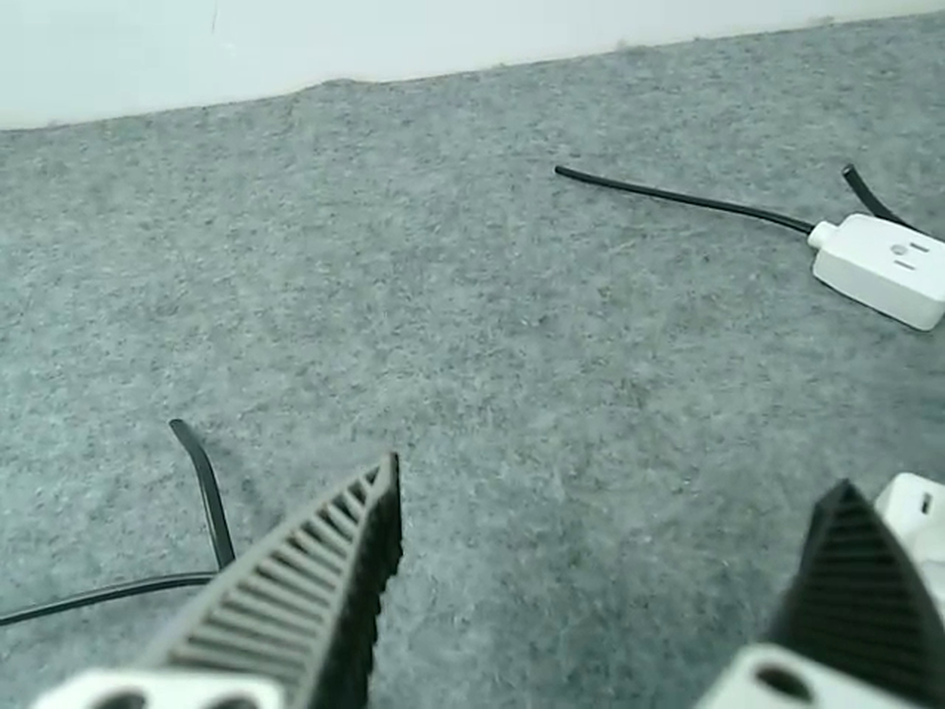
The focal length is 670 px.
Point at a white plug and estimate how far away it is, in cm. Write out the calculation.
Position in the image: (883, 265)
Edges: (864, 302), (899, 226)
Size in the image = √((899 - 864)² + (302 - 226)²) = 84 px
Real size ≈ 3.5 cm
Distance = focal length · real size / size in the image = 670 · 3.5 / 84 = 27.9 cm
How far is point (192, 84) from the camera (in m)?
0.436
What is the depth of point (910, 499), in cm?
19.8
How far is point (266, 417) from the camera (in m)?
0.267
